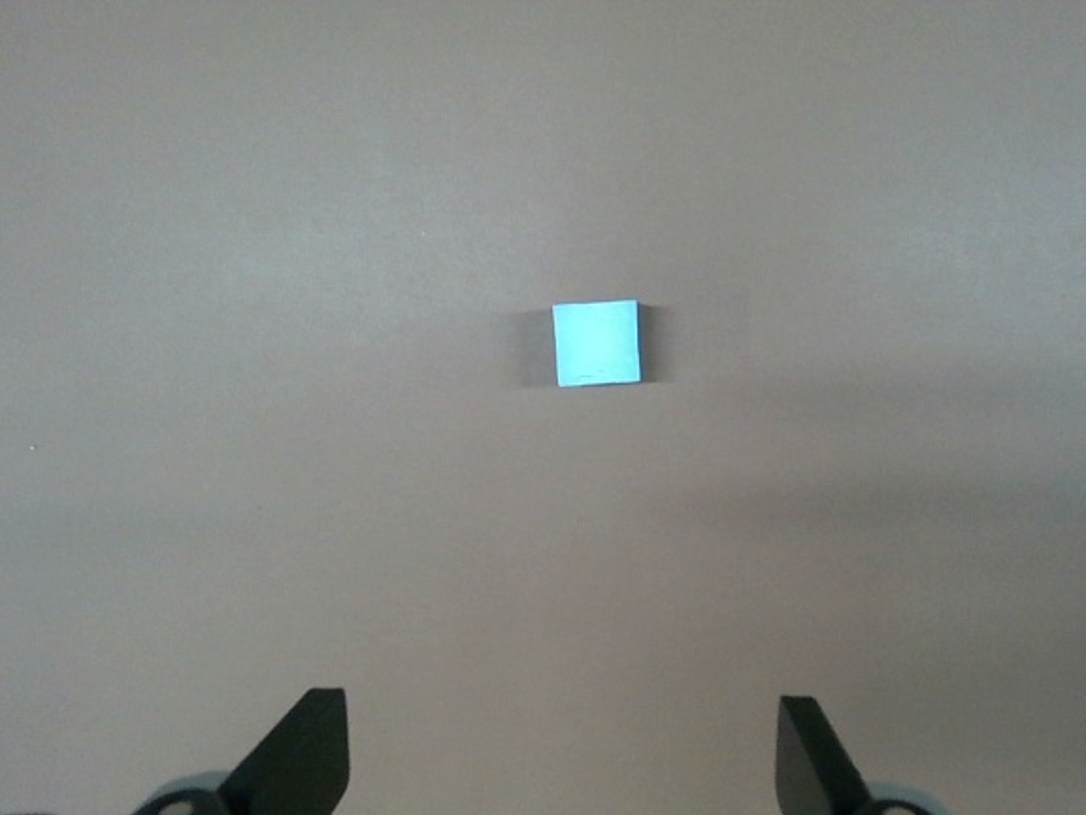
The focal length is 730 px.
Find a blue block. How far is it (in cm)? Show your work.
Pixel: (592, 331)
Edges: (595, 301), (599, 382)
Span in pixels = √((599 − 595)² + (382 − 301)²) = 81 px
Actual span ≈ 5.9 cm
Depth = focal length × actual span / span in pixels = 730 × 5.9 / 81 = 53.2 cm
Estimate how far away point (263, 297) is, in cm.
58.9
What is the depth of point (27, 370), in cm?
60.4
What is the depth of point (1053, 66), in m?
0.549
